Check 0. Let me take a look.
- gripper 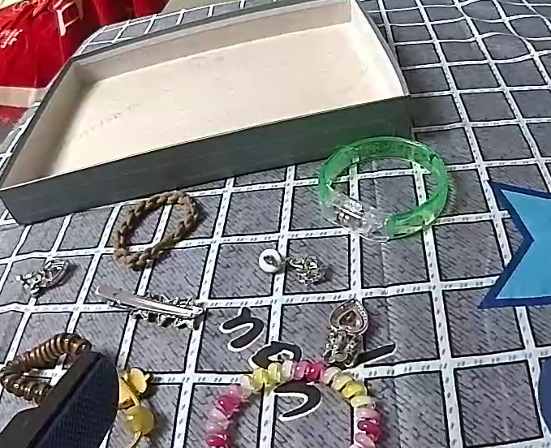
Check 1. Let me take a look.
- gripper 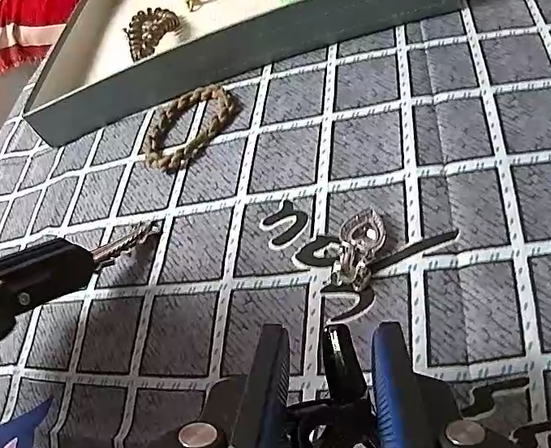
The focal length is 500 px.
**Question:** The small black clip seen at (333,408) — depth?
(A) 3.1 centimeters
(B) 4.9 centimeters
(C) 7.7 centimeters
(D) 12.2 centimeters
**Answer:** D

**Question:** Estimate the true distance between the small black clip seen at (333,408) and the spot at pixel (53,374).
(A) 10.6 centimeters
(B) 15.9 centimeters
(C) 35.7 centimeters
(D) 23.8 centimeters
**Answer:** B

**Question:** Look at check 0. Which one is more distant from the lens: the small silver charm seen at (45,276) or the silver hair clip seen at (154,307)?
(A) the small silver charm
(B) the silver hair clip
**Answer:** A

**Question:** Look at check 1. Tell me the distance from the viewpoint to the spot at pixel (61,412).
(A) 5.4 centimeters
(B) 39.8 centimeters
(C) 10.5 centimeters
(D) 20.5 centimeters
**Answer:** D

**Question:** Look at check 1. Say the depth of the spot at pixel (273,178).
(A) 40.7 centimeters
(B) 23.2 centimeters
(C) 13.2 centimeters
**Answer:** B

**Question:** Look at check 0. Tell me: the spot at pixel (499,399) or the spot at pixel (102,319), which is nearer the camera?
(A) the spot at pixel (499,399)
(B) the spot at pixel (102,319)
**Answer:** A

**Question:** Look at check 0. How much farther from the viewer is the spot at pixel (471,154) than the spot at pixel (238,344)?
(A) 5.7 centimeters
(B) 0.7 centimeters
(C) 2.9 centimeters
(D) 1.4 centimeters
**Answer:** A

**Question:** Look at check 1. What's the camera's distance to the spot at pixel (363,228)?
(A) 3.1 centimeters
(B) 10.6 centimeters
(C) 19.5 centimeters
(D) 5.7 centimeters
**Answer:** C

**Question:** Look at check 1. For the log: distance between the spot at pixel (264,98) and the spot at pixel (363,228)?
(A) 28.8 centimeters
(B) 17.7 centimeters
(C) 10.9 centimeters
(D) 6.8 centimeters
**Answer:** C

